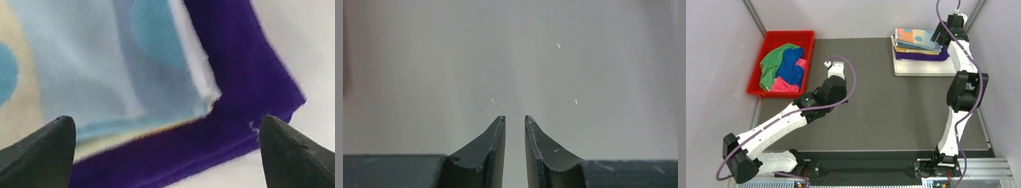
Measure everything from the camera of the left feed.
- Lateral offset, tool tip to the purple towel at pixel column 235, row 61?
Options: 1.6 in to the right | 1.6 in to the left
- 1.6 in to the right
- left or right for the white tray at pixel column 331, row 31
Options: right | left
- right
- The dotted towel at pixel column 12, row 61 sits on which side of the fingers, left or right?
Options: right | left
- left
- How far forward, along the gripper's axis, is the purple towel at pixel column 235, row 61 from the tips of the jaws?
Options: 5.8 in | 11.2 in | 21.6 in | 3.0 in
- 3.0 in
